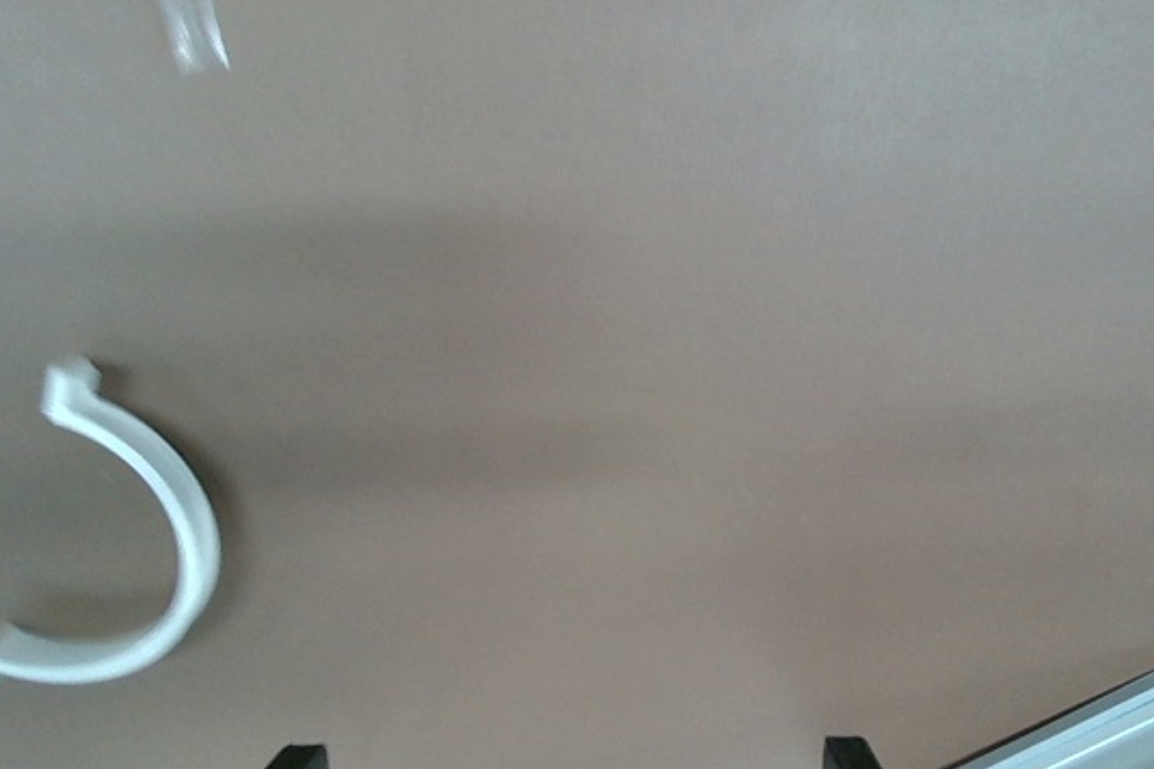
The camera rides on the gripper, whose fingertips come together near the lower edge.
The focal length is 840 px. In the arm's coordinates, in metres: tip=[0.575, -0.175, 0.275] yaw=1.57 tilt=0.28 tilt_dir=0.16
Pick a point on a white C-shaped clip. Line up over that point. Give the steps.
White C-shaped clip: pixel (197, 545)
Where the gripper would land: (586, 370)
Offset right in the image ~ -0.203 m
Offset up in the image ~ -0.081 m
Image right, in the arm's axes = (cos(yaw), sin(yaw)) = (cos(1.57), sin(1.57)) = (0.001, 1.000)
Image up, in the arm's axes = (-sin(yaw), cos(yaw)) = (-1.000, 0.001)
Move = offset right * image right + offset up * image up = -0.203 * (0.001, 1.000) + (-0.081) * (-1.000, 0.001) = (0.081, -0.203) m
Target = tip + move = (0.575, -0.175) + (0.081, -0.203) = (0.656, -0.378) m
Length of the move = sqrt(0.081**2 + (-0.203)**2) = 0.219 m
Lined up before the move (within 0.02 m)? 0.219 >= 0.02, so no
